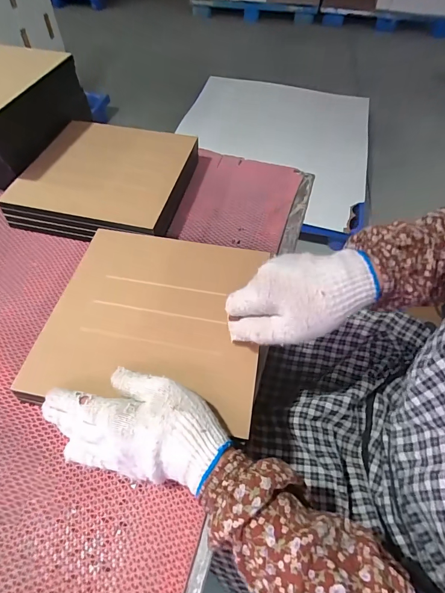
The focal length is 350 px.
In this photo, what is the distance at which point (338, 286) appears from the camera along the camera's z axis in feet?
1.029

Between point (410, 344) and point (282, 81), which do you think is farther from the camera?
point (282, 81)

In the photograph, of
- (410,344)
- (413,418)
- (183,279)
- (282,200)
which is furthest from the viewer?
(282,200)

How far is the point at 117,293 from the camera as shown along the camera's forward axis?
418 millimetres

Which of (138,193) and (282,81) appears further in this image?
(282,81)

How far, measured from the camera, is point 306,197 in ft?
1.947

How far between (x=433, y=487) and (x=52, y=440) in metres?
0.352

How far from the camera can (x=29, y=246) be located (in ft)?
1.652

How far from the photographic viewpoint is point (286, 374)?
1.748ft

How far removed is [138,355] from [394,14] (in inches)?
100.99

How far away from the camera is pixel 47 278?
0.473 metres

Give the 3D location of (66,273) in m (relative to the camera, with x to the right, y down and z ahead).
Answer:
(-0.221, -0.033, 0.479)

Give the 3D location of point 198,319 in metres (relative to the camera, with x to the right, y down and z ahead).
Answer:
(-0.029, 0.026, 0.404)

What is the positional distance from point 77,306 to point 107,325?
0.047m

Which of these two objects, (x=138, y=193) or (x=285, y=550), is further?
(x=138, y=193)

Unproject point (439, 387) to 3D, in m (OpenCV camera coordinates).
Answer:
(0.179, 0.075, 0.302)

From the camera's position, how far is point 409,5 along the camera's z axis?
6.785 ft

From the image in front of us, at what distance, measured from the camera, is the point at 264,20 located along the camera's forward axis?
2077mm

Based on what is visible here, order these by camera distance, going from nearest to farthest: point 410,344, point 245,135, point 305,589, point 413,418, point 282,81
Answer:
point 305,589 → point 413,418 → point 410,344 → point 282,81 → point 245,135

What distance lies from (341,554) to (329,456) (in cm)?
17.0

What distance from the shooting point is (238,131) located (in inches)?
75.14

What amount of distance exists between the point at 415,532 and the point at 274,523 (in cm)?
15.6

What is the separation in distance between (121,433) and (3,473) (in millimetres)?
147
